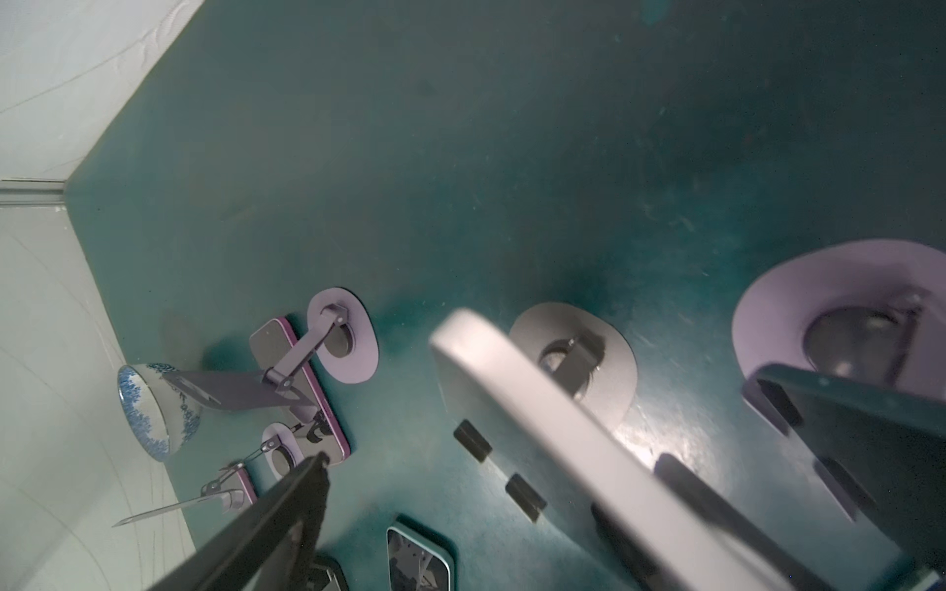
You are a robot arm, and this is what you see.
[request] Where along the depth axis is the phone at (422,567), counting from the camera? A rough figure will do. Reply in plain English.
[reply] 31 centimeters from the camera.
[request] Which side of the fingers is the phone at (422,567) on, and how far over? A rough figure will do. Reply in plain English.
[reply] My estimate is 6 centimeters left.
[request] Seen from my wrist camera, is the phone at (422,567) above or below my line, and how far? A rough figure will do. Reply in plain English.
[reply] Estimate: 27 centimeters down.
